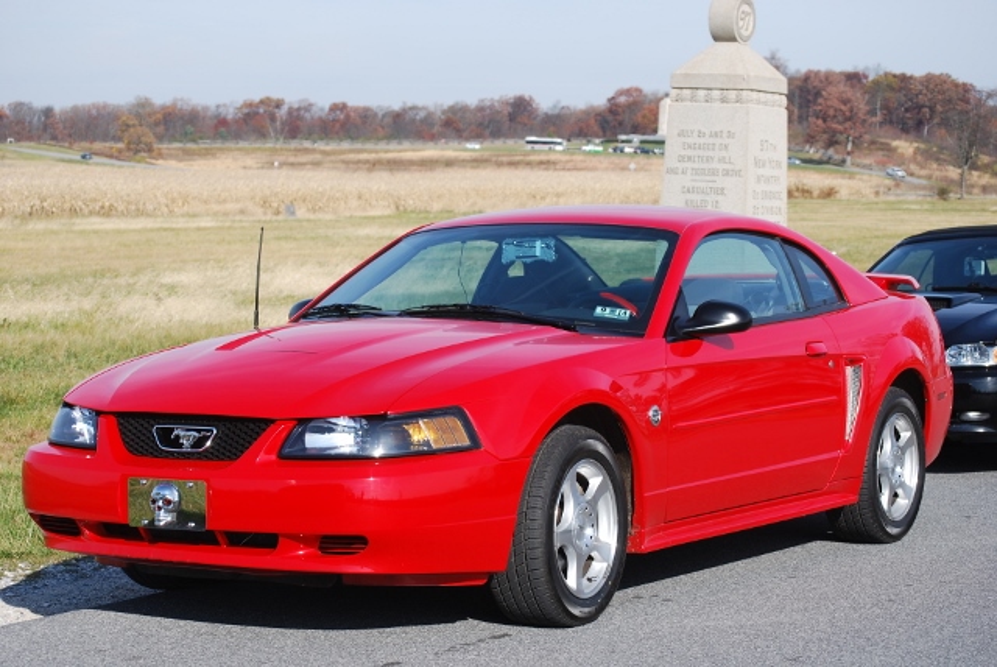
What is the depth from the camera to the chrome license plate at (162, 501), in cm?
684.2
